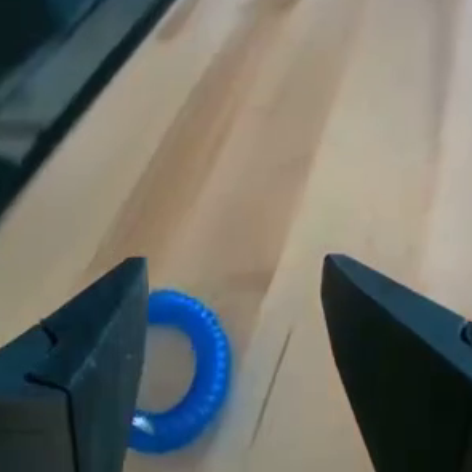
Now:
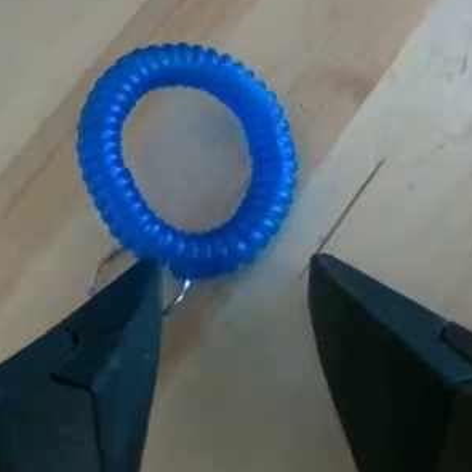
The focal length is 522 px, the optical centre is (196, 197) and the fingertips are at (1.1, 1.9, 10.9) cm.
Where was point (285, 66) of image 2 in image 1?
[205, 283]
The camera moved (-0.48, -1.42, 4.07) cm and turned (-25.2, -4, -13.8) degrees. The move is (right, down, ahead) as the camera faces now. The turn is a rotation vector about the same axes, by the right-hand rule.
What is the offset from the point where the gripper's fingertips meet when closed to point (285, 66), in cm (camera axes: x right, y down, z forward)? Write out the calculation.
In image 1: (205, 283)
Lens distortion: small
Corrected for the turn = (205, 283) rotated by (25.2, 4, 13.8) degrees = (250, 55)
Disparity in x = 250 - 285 = -35 px
Pixels from centre = 250 - 196 = 54 px
Depth = (focal length × move right - pixels from centre × move ahead) / disparity = (522 × (-0.48) - 54 × 4.07) / (-35) = (-250.56 - 219.78) / (-35) = -470.34 / (-35) = 13.4 cm
Right of the camera = (x - centre x) × depth / focal length = (285 - 196) × 13.4 / 522 = 2.3 cm
Down from the camera = (y - centre y) × depth / focal length = (66 - 197) × 13.4 / 522 = -3.4 cm
From the fingertips = (right, down, depth) - fingertips = (2.3, -3.4, 13.4) - (1.1, 1.9, 10.9) = (1.2, -5.3, 2.5) cm
Would closing now pinch that exact spot? no
